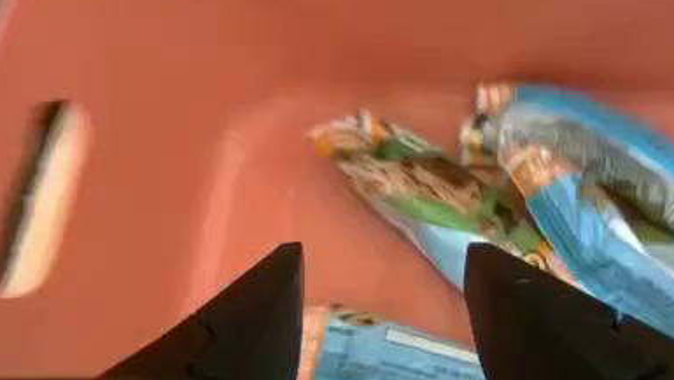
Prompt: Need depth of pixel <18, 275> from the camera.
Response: About 15.9 centimeters.

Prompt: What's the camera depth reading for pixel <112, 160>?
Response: About 18.9 centimeters.

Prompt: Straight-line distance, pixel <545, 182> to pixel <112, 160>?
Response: About 14.5 centimeters.

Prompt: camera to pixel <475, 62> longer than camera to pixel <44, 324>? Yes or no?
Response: Yes.

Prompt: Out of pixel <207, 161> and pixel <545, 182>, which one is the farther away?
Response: Pixel <207, 161>.

